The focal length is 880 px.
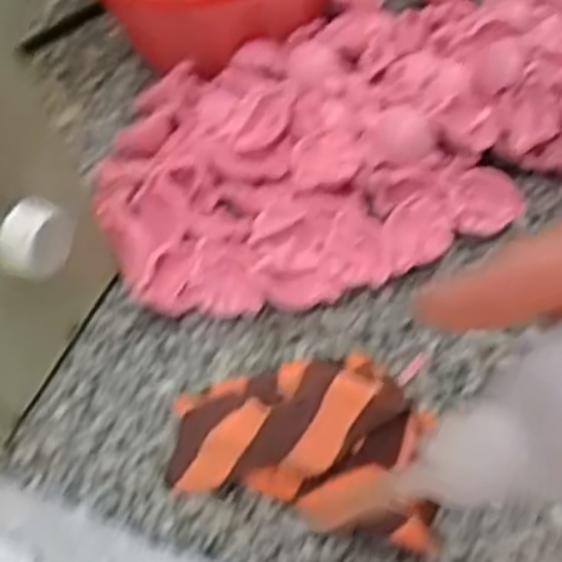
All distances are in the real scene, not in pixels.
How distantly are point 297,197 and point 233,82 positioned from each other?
0.09 metres

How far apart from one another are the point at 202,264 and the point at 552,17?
19.8 centimetres

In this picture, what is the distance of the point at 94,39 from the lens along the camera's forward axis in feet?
1.67

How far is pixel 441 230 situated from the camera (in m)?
0.37

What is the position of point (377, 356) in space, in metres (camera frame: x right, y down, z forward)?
(0.040, 0.031, 0.359)

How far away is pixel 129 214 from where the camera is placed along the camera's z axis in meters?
0.40

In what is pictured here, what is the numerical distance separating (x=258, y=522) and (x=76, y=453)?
0.267 feet

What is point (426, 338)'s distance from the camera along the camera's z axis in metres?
0.36

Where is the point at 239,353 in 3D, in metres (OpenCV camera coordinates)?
(-0.017, 0.031, 0.371)

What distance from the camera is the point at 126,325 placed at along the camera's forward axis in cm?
38.7

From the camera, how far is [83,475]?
347 mm

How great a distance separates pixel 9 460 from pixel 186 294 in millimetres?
97

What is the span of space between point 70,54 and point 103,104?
0.172ft

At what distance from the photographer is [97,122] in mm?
466

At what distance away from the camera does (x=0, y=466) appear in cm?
35.1

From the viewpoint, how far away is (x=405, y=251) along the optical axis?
37.6 cm

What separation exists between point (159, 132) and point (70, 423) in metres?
0.15

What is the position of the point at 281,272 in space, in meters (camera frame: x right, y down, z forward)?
(0.000, -0.003, 0.372)
